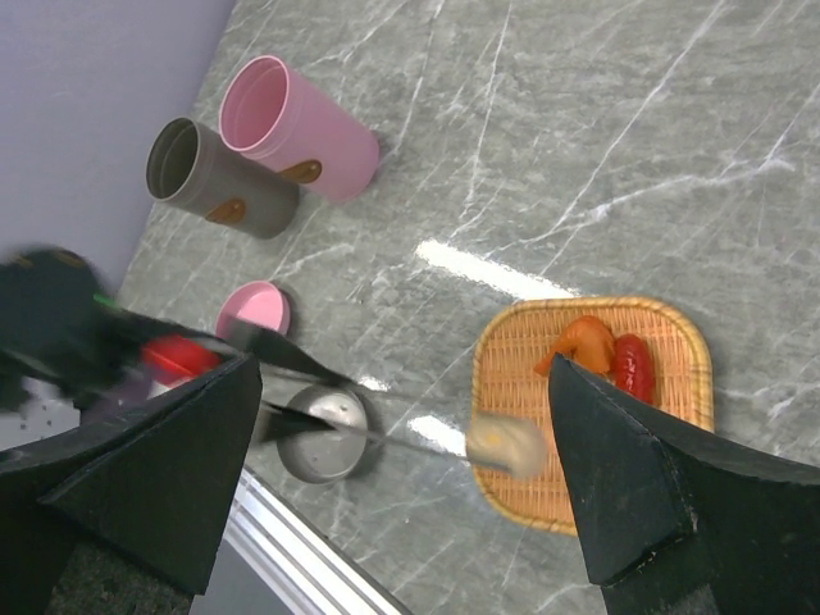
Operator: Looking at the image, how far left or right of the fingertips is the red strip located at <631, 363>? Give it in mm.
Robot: right 174
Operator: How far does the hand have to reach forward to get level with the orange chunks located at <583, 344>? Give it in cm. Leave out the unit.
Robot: 16.8
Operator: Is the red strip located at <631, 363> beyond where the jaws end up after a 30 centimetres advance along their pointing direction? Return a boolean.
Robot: False
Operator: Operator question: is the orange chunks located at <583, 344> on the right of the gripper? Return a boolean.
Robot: True
